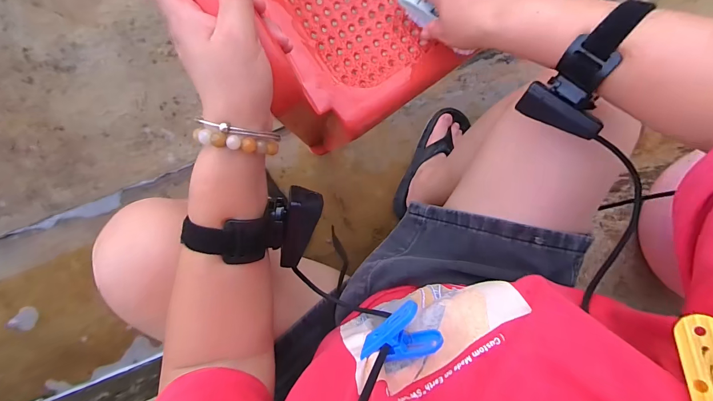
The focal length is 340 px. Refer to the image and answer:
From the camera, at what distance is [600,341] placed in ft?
0.563

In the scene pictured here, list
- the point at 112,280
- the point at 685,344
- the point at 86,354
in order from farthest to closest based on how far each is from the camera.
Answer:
1. the point at 86,354
2. the point at 112,280
3. the point at 685,344

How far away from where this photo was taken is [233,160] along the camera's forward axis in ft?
0.766

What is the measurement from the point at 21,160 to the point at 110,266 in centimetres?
59.8

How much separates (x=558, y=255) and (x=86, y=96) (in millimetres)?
840

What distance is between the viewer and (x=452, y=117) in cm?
72.2

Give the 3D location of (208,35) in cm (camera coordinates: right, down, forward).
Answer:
(-9.2, -10.3, 21.2)

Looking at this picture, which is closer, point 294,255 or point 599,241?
point 294,255

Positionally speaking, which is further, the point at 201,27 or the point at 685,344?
the point at 201,27

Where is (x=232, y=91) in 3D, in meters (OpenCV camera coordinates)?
(-0.079, -0.069, 0.217)

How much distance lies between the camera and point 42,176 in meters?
0.672

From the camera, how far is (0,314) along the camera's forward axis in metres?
0.701

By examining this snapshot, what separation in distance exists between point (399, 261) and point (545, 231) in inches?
6.45

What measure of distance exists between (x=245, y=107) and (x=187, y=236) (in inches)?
4.19

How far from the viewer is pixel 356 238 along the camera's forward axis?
0.774 meters

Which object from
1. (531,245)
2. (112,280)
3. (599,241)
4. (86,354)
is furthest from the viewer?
(86,354)

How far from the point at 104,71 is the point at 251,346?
0.677 meters

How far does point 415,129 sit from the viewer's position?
0.751 metres

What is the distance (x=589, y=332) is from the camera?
17.8 cm

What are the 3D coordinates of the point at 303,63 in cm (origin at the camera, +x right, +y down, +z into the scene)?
(-6.2, -16.2, 40.4)

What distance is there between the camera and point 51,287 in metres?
0.753

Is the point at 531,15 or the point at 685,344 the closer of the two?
the point at 685,344

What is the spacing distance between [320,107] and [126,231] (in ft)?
0.772
